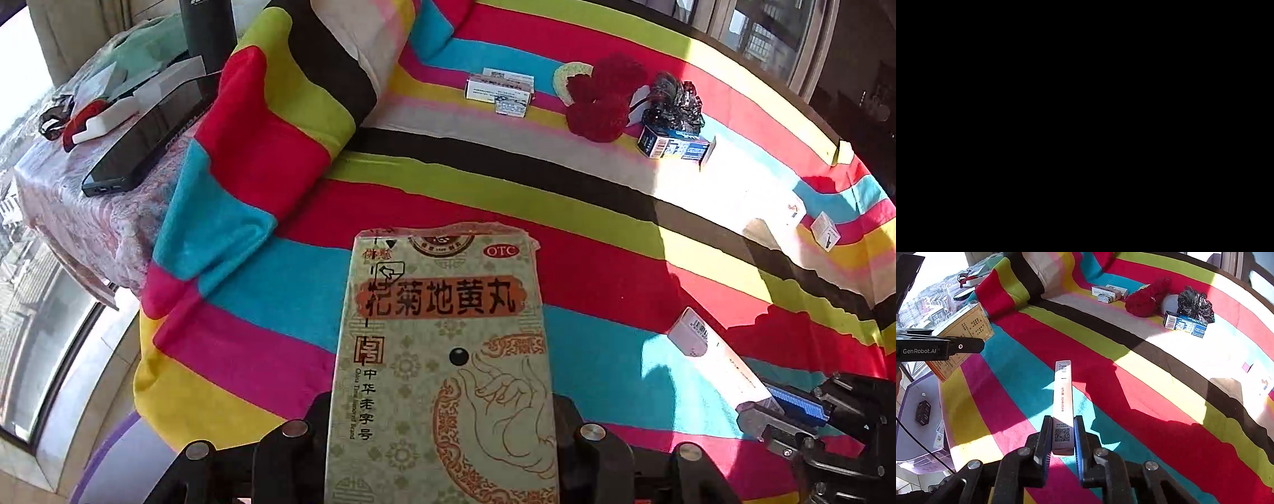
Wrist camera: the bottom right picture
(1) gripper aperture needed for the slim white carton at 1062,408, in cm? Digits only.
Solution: 1.6
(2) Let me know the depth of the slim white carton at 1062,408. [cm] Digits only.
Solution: 12.8
